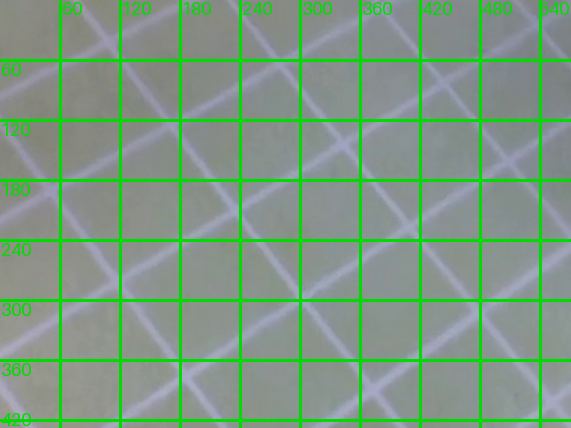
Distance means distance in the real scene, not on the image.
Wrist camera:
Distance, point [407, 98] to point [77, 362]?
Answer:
16.0 cm
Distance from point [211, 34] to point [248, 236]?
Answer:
8.6 cm
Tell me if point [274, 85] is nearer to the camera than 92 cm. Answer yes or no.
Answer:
yes
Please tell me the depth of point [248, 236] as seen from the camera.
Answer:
37.2 cm
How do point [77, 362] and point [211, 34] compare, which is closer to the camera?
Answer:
point [77, 362]
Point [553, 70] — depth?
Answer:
40.8 cm
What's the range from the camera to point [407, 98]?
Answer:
39.7 cm
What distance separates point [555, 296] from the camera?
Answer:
36.8 cm
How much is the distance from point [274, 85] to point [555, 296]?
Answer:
13.4 cm
